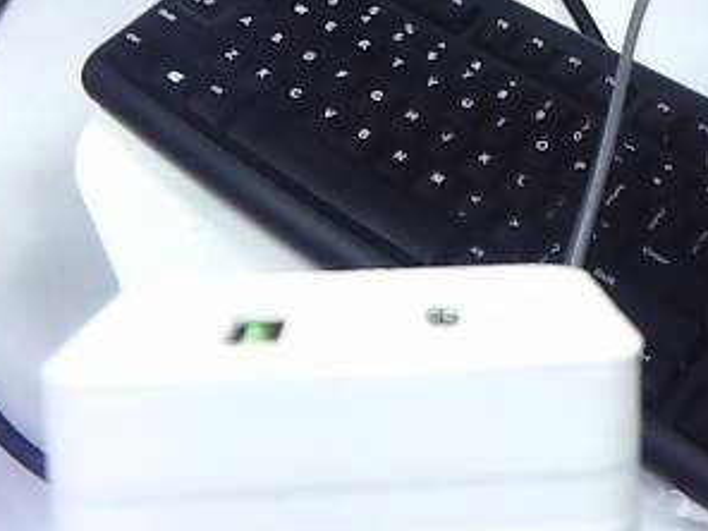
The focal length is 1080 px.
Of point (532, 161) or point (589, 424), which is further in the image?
point (532, 161)

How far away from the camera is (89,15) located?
1.899 ft

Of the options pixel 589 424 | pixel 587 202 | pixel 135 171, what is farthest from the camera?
pixel 135 171

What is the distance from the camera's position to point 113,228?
46.7 centimetres

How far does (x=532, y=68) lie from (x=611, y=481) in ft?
1.271

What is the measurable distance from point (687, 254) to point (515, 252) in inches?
2.53

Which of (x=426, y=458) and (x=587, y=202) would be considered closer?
(x=426, y=458)

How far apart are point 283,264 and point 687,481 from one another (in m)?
0.180

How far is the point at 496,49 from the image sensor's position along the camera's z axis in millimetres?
460

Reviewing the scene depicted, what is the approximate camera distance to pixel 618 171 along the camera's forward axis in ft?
1.374

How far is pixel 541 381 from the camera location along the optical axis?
8.0 centimetres

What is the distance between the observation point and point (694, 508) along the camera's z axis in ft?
1.228

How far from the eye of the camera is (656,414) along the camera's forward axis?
0.365 meters

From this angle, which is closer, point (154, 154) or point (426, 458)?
point (426, 458)

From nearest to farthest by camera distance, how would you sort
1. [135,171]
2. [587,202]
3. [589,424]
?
[589,424], [587,202], [135,171]

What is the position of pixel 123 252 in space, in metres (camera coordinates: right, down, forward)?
(-0.093, -0.006, 0.460)

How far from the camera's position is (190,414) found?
0.081 m

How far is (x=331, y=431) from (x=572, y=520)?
0.063 feet

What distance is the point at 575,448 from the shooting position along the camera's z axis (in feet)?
0.265

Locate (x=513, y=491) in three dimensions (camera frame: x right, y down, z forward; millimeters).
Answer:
(12, 17, 82)

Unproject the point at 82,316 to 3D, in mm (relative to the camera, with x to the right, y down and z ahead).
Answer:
(-113, 21, 477)

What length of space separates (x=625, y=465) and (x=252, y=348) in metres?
0.030

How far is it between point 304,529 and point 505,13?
1.370 ft
